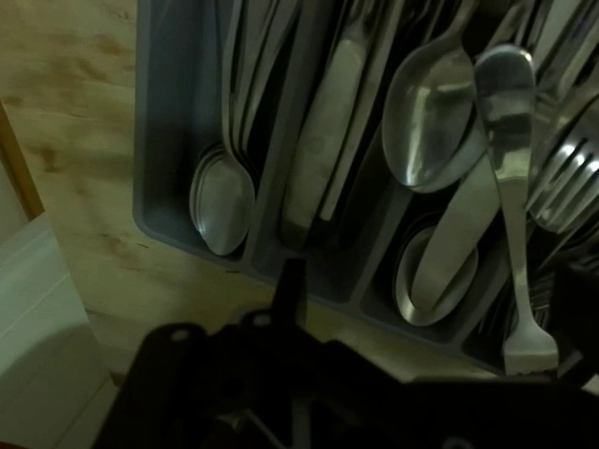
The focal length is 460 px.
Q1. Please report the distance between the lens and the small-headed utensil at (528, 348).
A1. About 22.2 cm.

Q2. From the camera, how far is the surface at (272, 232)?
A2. About 26.2 cm.

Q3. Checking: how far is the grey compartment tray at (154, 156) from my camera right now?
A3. About 24.6 cm.

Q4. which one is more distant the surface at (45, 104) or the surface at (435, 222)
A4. The surface at (45, 104).

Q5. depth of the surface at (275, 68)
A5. About 21.8 cm.

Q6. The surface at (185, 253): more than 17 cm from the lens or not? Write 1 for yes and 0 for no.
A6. 1

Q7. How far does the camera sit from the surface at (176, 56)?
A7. About 22.5 cm.

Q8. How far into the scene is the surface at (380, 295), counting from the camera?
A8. About 25.6 cm.

